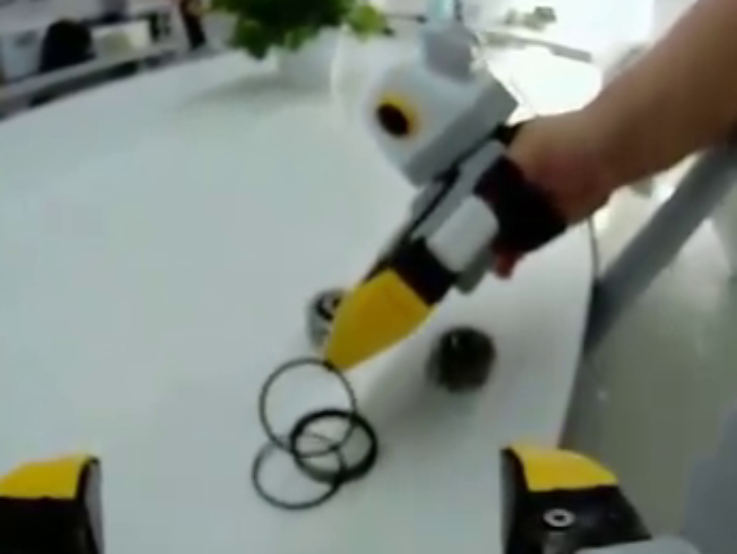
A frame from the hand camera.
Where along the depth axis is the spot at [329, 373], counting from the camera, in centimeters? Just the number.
26.8
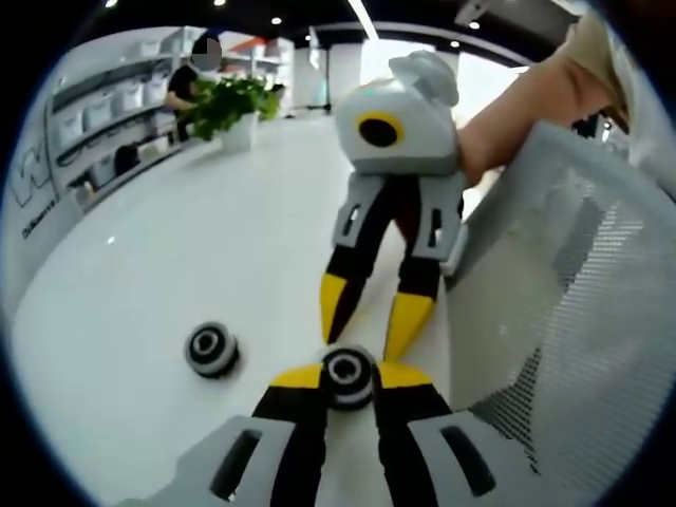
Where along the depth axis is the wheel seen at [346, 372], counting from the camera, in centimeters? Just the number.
12.4
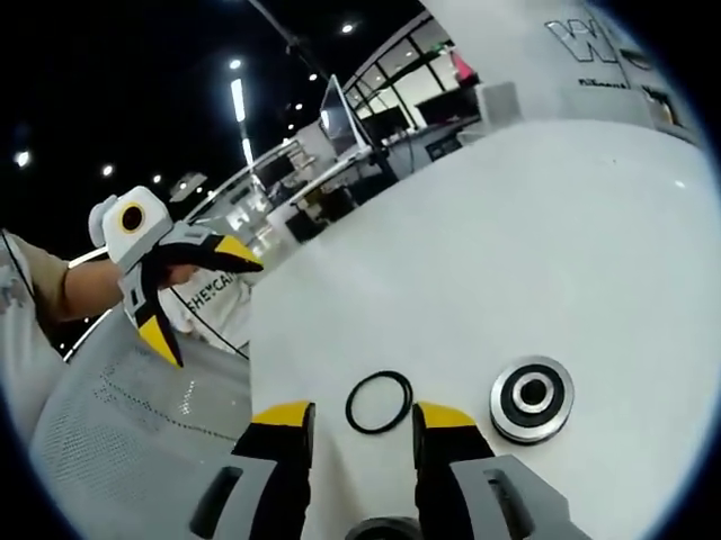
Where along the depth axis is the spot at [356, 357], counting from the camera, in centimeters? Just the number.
18.1
